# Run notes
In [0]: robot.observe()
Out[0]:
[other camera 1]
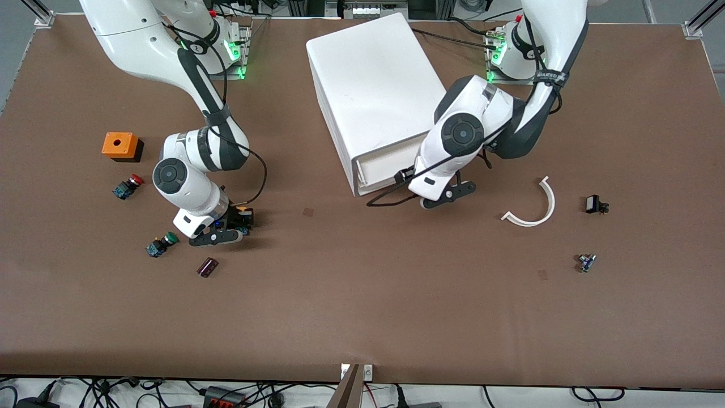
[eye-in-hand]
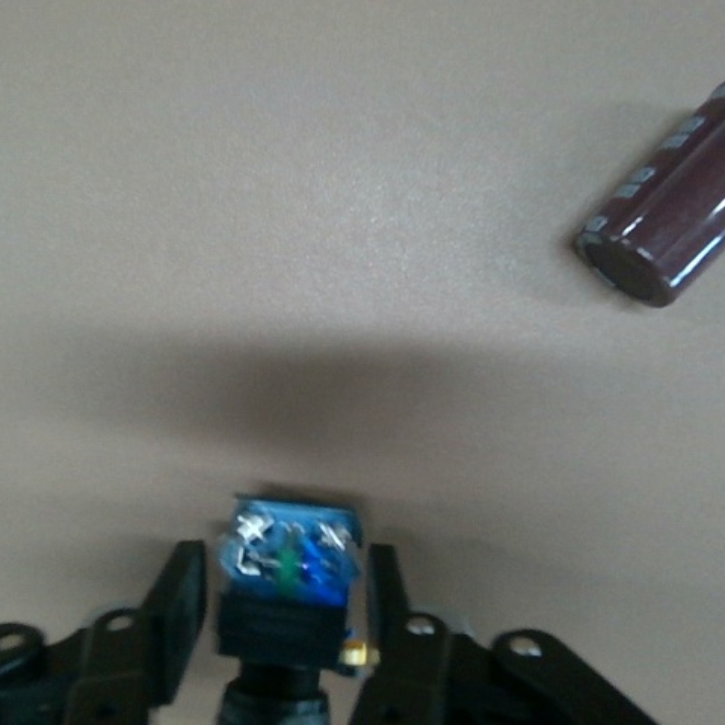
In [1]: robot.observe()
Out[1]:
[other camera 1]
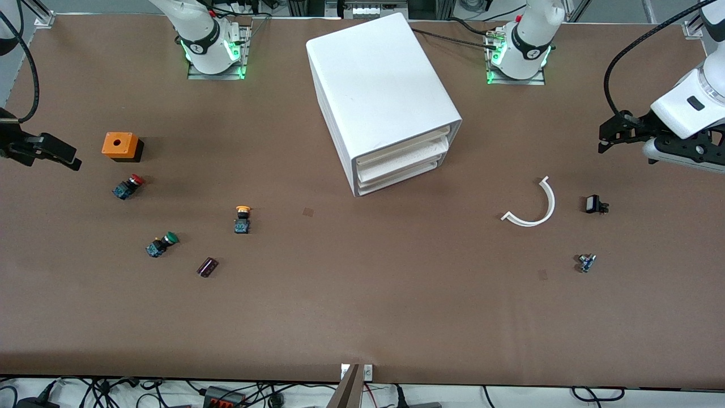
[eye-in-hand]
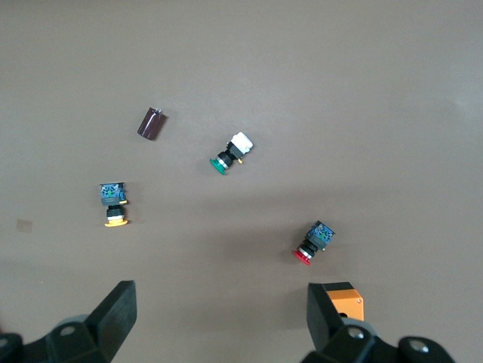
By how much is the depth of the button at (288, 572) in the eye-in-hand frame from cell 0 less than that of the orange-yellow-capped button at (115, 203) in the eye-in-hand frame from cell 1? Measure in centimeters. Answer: 36.5
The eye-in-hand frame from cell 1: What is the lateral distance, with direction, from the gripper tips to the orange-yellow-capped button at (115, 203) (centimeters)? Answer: left by 21.6
